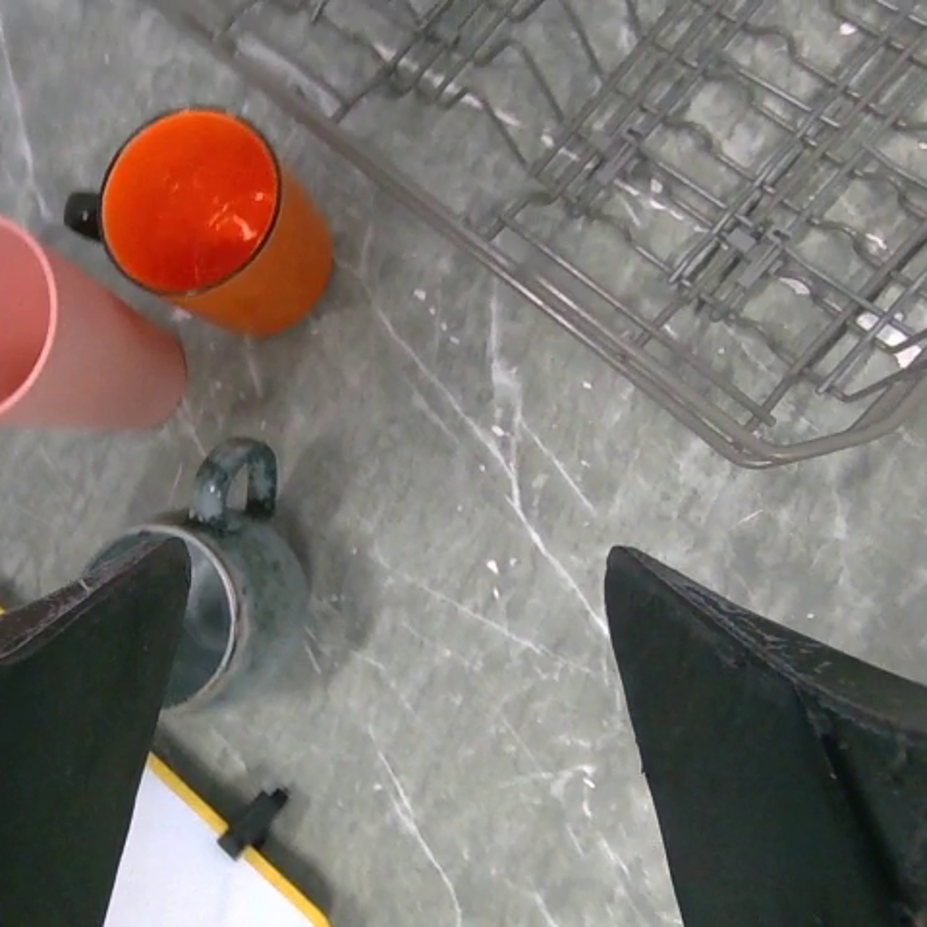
1. From the camera's view, which side of the gripper, left or right, is the same side the grey mug near (246, 578) is on?
left
2. For the orange mug near (199, 213) to come early in a sideways sweep across the picture, which side should the sweep start on, left or right?
left
3. Imagine arms parked at each side of the frame. Which arm, right or left, would need to stretch more to reach the grey mug near (246, 578)?
right
